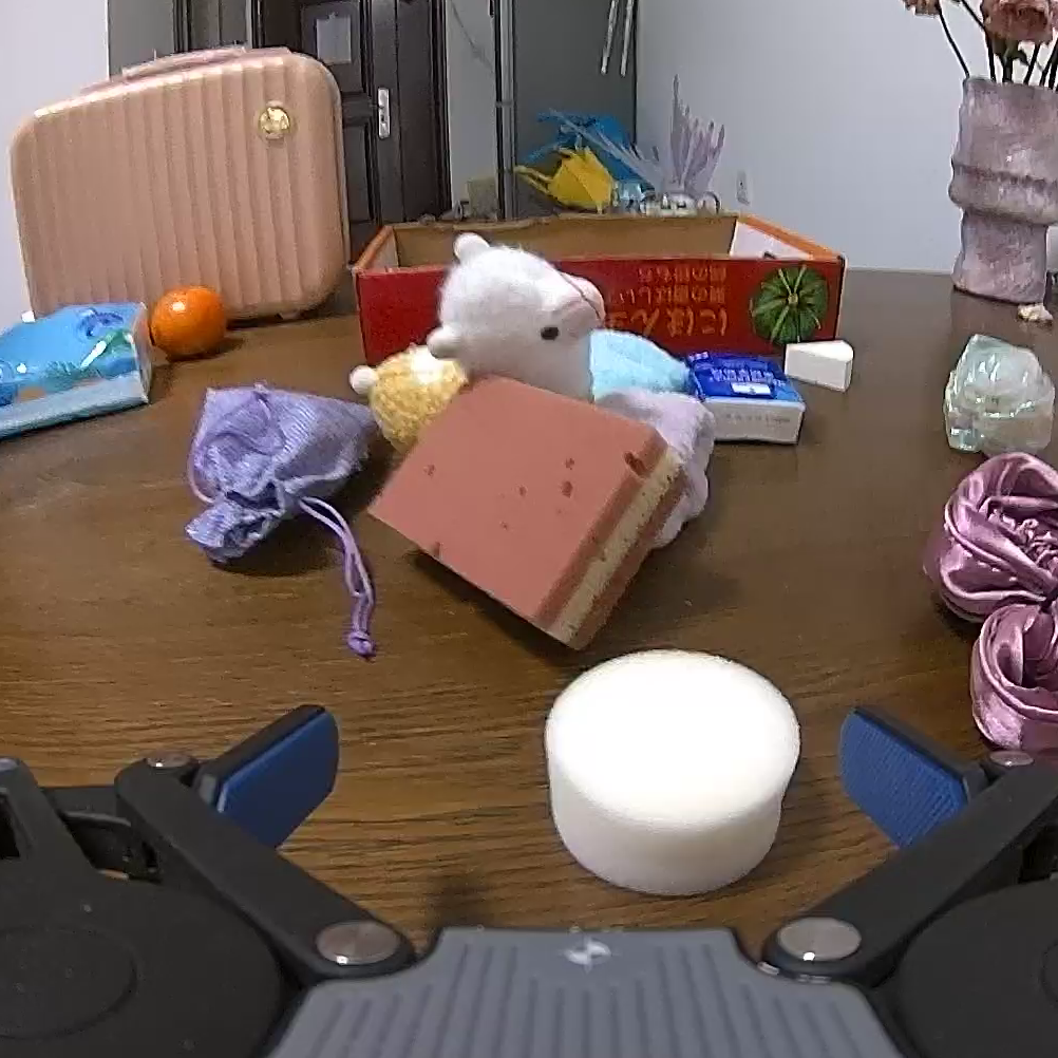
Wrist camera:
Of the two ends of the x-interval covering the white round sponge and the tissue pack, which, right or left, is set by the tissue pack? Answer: Left.
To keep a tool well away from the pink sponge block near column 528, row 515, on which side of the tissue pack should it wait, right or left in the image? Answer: Left.
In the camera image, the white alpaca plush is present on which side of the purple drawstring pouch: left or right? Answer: Right.
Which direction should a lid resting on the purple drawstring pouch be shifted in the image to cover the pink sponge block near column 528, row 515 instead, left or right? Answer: Right.
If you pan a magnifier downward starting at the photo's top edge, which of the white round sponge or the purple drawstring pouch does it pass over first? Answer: The purple drawstring pouch.
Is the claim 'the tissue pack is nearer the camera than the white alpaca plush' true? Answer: No.
